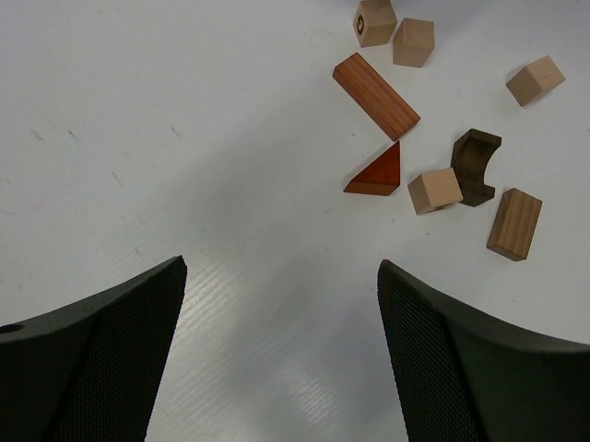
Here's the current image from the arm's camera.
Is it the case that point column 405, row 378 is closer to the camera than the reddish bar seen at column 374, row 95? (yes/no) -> Yes.
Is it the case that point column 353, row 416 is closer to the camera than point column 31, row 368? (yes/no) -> No.
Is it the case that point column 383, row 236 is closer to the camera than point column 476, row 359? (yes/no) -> No.
